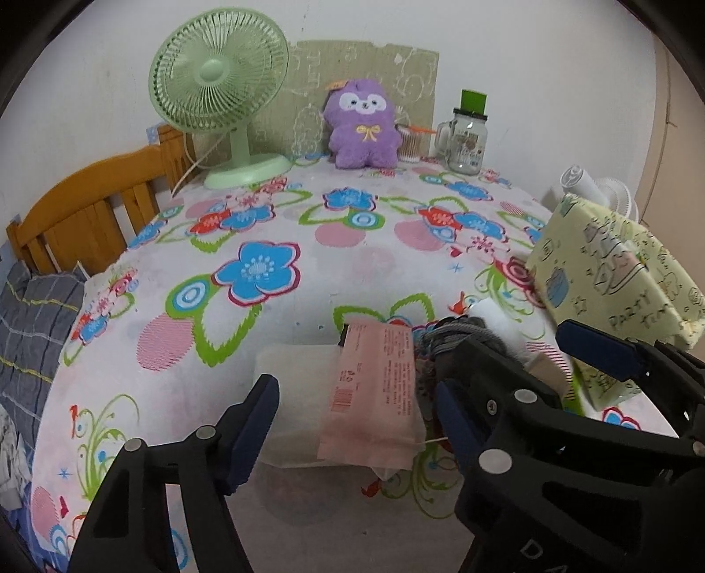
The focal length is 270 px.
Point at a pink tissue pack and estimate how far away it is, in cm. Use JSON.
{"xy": [373, 422], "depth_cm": 10.9}
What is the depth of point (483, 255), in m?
0.26
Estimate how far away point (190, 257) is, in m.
0.25
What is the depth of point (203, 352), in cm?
17.0
